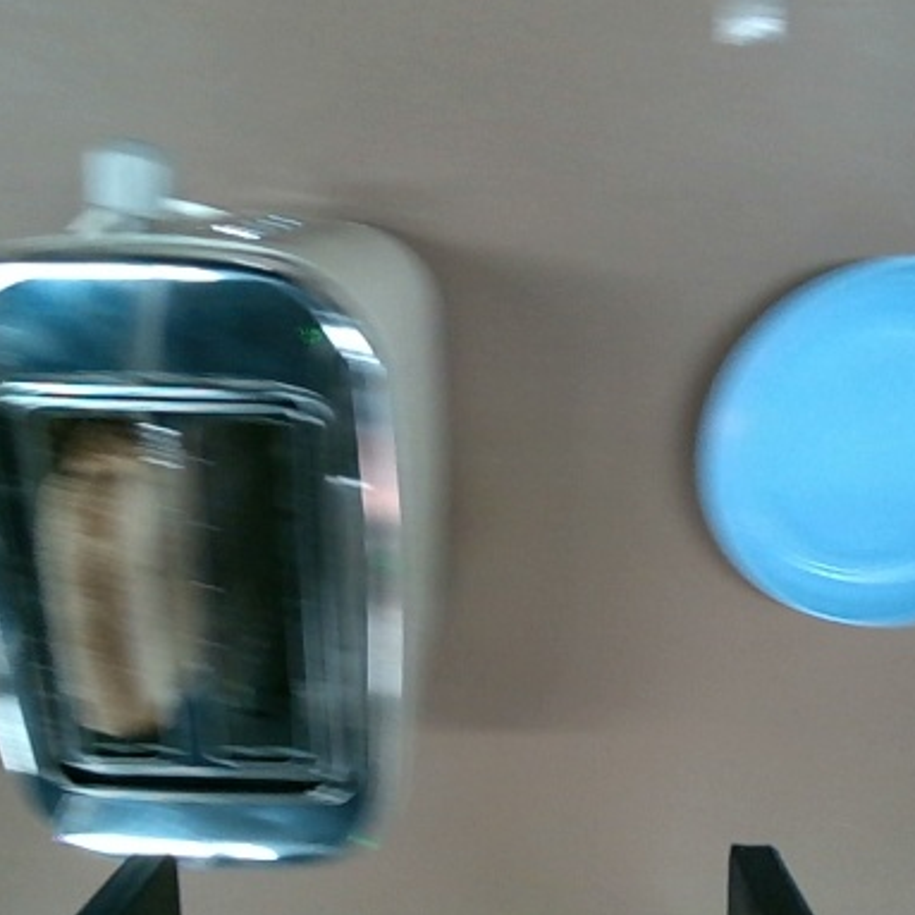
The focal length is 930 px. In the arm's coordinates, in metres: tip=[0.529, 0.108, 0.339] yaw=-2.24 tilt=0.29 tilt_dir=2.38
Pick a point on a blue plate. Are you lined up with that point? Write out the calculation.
Blue plate: pixel (901, 440)
Going straight down, the gripper lands at: (514, 387)
Error right in the picture ≈ 0.204 m
Error up in the picture ≈ -0.030 m
Picture right, in the arm's axes = (cos(yaw), sin(yaw)) = (cos(-2.24), sin(-2.24)) = (-0.620, -0.784)
Picture up, in the arm's axes = (-sin(yaw), cos(yaw)) = (0.784, -0.620)
Move = error right · picture right + error up · picture up = 0.204 · (-0.620, -0.784) + (-0.030) · (0.784, -0.620) = (-0.150, -0.141) m
Goal = tip + move = (0.529, 0.108) + (-0.150, -0.141) = (0.379, -0.033) m
Distance to move = √((-0.150)² + (-0.141)²) = 0.206 m
Lined up (within 0.02 m)? 0.206 ≥ 0.02, so no
